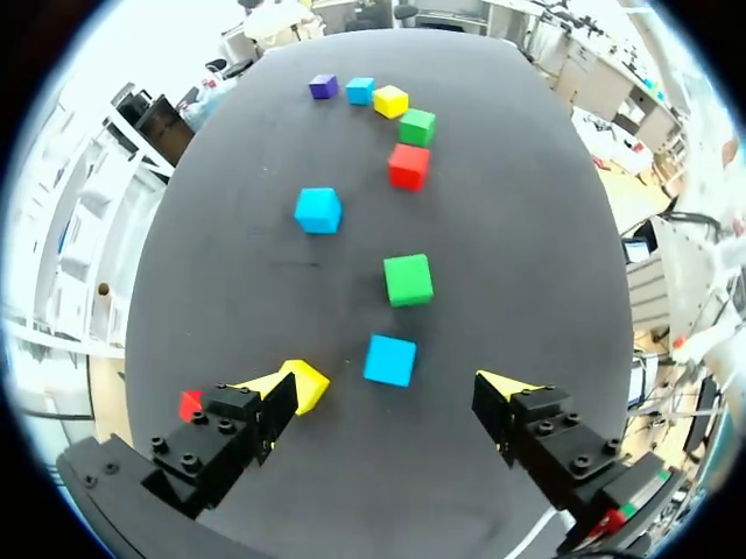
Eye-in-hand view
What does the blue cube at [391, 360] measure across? It measures about 3.2 cm.
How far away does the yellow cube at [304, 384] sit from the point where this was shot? Around 15.9 cm.
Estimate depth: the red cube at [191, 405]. Somewhere near 15.3 cm.
